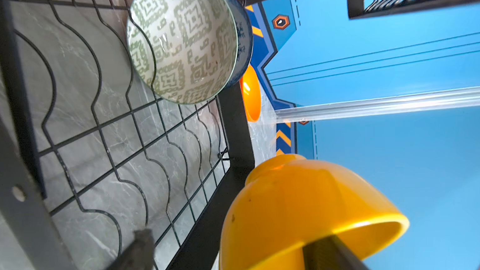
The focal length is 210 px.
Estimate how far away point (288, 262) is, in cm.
16.4
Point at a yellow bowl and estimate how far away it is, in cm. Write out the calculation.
Position in the image: (302, 200)
Endpoints: (219, 251), (371, 185)
Size in the image = sqrt((371 - 219)^2 + (251 - 185)^2) = 166 px
Real size: about 8.6 cm
Depth = focal length * real size / size in the image = 210 * 8.6 / 166 = 10.9 cm
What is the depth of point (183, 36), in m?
0.256
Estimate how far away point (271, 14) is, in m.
0.529
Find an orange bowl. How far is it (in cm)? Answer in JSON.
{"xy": [249, 82], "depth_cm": 47.4}
